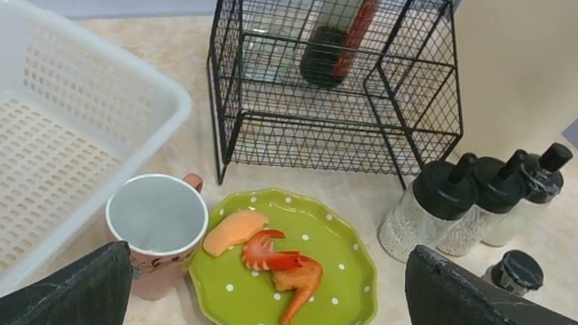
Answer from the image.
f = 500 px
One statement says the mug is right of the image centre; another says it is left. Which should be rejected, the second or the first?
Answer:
the first
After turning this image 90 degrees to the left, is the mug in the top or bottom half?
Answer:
bottom
